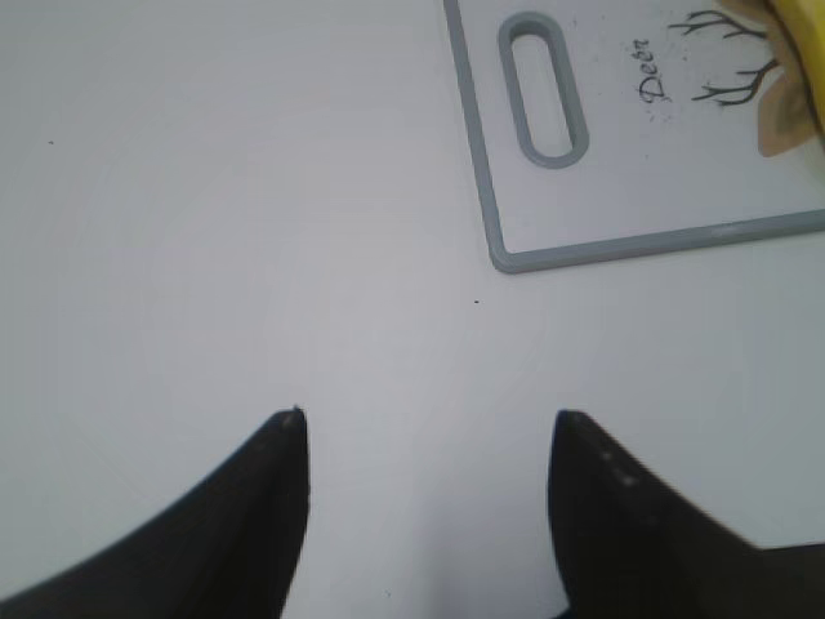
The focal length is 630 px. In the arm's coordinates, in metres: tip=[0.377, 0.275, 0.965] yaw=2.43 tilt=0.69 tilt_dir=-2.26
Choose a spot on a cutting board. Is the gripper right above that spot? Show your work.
Cutting board: pixel (619, 246)
Going straight down, the gripper lands at: (428, 491)
Offset right in the picture ≈ 0.102 m
Offset up in the picture ≈ 0.128 m
Picture right, in the arm's axes = (cos(yaw), sin(yaw)) = (cos(2.43), sin(2.43)) = (-0.757, 0.653)
Picture up, in the arm's axes = (-sin(yaw), cos(yaw)) = (-0.653, -0.757)
Move = offset right · picture right + offset up · picture up = 0.102 · (-0.757, 0.653) + 0.128 · (-0.653, -0.757) = (-0.161, -0.030) m
Target = tip + move = (0.377, 0.275) + (-0.161, -0.030) = (0.216, 0.245) m
Distance to move = √((-0.161)² + (-0.030)²) = 0.164 m
Lined up (within 0.02 m)? 0.164 ≥ 0.02, so no
